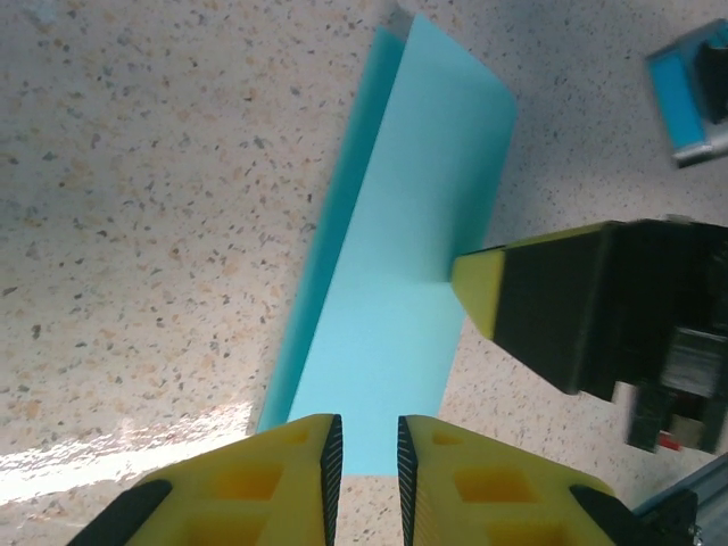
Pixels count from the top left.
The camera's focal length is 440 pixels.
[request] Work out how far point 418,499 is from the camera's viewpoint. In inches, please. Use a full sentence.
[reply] Point 418,499 lies at roughly 2.7 inches from the camera.
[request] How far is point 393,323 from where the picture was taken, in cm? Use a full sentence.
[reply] Along the camera's viewing axis, point 393,323 is 20.4 centimetres out.
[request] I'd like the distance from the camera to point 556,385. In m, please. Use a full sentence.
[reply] Point 556,385 lies at roughly 0.157 metres from the camera.
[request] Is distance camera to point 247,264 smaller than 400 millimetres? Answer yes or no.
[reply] Yes
